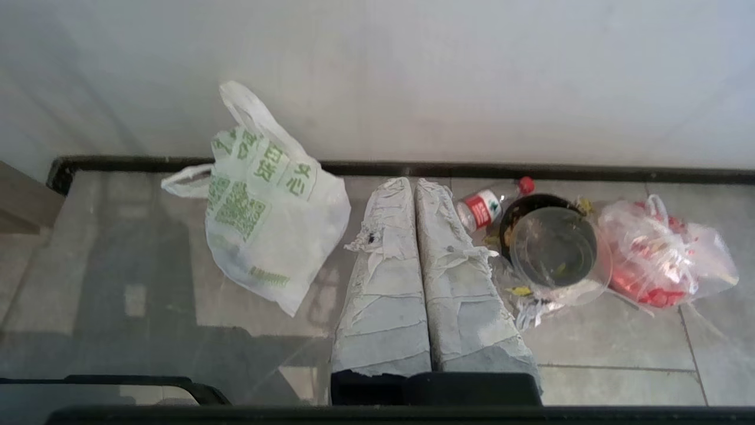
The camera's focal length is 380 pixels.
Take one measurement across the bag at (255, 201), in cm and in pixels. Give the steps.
Actual size: about 24.4 cm
Edges: (217, 265), (294, 139)
Apparent size = sqrt((294 - 217)^2 + (265 - 139)^2) = 148 px
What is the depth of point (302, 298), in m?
0.646
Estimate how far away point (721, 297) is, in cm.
69.4
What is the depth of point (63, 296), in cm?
70.0
